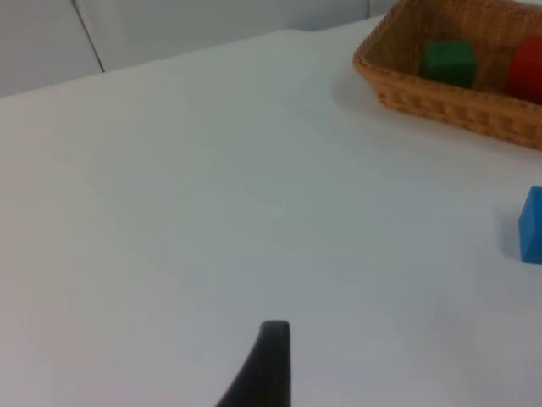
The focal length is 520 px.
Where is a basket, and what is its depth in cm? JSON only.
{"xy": [495, 25], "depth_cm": 63.8}
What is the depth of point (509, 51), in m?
0.642
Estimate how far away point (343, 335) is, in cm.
43.9
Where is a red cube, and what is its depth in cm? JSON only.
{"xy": [523, 84], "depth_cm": 57.3}
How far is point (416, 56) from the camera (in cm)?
66.7
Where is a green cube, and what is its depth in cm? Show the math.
Location: (449, 61)
Edges: (422, 58), (476, 66)
Span in the image = √((476 − 422)² + (66 − 58)²) = 55 px
Real span ≈ 5.8 cm
Distance from the camera = focal length × real span ÷ span in the image = 520 × 5.8 ÷ 55 = 54.8 cm
